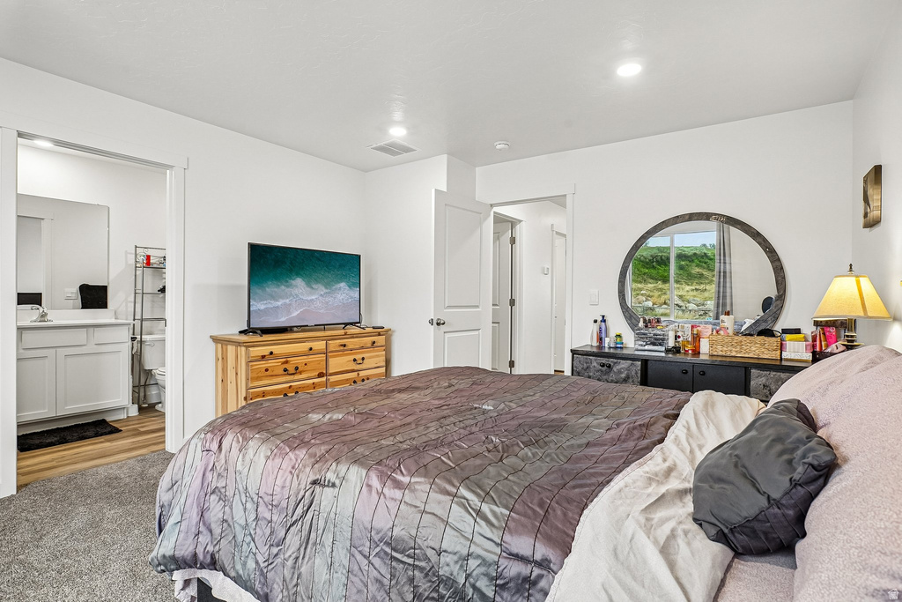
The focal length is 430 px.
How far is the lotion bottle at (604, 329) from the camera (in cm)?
356.0
